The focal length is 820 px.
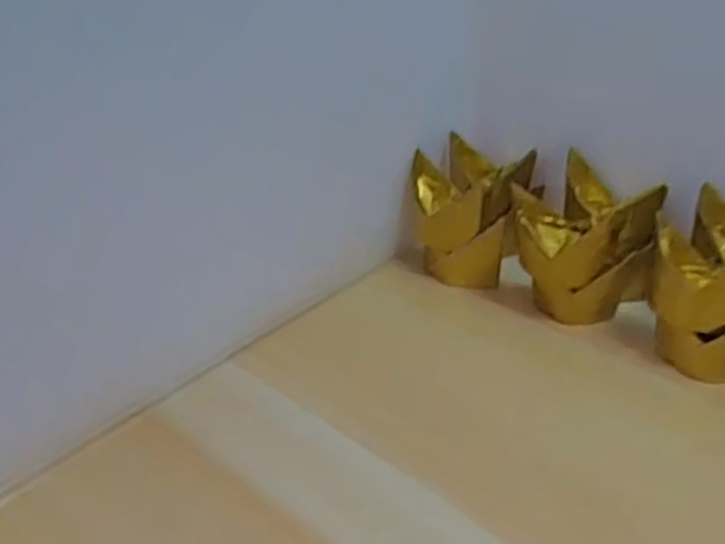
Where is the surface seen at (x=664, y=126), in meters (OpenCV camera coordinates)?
(0.310, -0.149, 0.849)

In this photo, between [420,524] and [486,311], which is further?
[486,311]

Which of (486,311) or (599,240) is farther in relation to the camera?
(486,311)

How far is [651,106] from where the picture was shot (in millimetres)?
847

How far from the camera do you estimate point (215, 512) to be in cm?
33.5

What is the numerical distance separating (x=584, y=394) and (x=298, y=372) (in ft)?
0.475

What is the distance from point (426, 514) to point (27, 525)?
16.2 cm

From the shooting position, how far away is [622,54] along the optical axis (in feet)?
2.666

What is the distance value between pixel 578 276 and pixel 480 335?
0.203 feet

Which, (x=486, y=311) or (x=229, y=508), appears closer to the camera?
(x=229, y=508)

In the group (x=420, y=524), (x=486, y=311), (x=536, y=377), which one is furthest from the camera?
(x=486, y=311)

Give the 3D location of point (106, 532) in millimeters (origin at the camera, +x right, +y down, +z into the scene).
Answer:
(-103, 105, 329)

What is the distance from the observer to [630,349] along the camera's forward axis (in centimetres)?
42.9

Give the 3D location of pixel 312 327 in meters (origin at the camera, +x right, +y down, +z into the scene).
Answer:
(-0.028, 0.031, 0.456)

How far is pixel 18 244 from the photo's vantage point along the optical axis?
504 mm

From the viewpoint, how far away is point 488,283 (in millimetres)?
474

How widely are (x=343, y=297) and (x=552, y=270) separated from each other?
0.400 feet

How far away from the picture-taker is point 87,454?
0.365 m

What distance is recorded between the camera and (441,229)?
18.43 inches

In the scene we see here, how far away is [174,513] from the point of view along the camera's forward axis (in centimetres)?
33.6

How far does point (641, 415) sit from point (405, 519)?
5.42 inches

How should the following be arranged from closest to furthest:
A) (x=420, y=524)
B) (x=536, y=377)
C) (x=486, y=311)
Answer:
(x=420, y=524) < (x=536, y=377) < (x=486, y=311)

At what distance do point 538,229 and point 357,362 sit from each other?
4.73 inches
